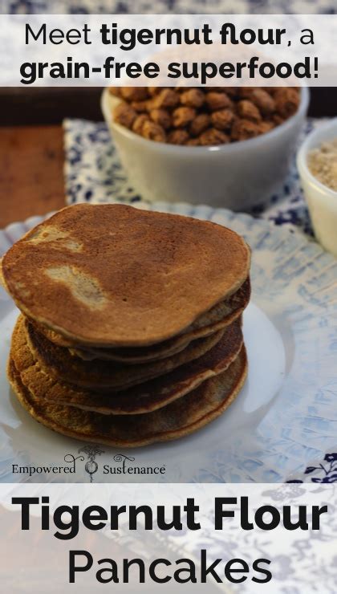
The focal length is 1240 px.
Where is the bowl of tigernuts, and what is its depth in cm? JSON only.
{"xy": [205, 141], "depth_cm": 65.2}
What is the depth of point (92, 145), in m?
0.733
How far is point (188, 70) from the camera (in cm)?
66.3
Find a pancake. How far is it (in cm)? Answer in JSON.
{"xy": [138, 424], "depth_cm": 51.8}
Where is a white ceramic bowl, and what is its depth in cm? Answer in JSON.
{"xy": [209, 164], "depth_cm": 65.6}
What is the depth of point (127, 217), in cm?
55.0
